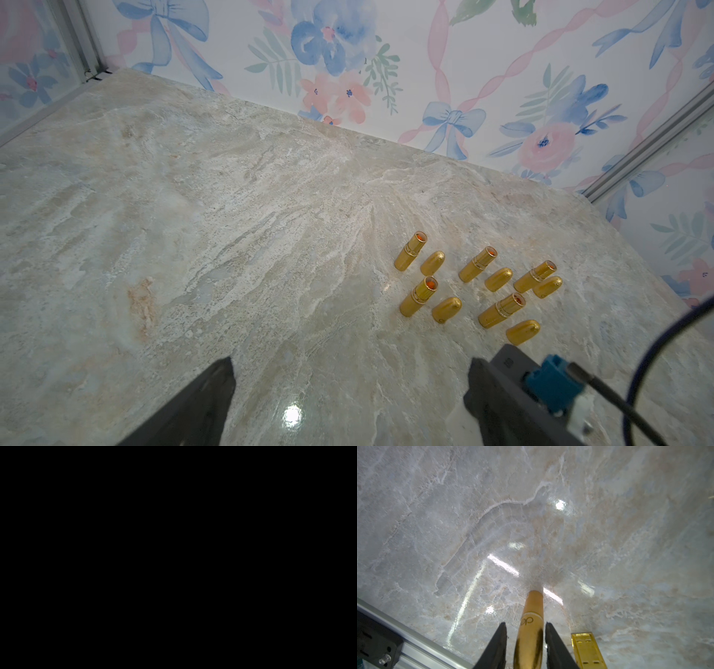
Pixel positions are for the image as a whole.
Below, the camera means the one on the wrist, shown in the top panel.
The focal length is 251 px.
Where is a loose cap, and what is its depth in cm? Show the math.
Position in the image: (498, 278)
Edge pixels: (487, 288), (511, 269)
Size in pixels = √((511 − 487)² + (288 − 269)²) = 31 px
Real size ≈ 4.1 cm
Distance from the camera = focal length × real size ÷ size in pixels = 251 × 4.1 ÷ 31 = 33.2 cm
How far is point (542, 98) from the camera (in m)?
0.541
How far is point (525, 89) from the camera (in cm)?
52.6
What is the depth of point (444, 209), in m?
0.459
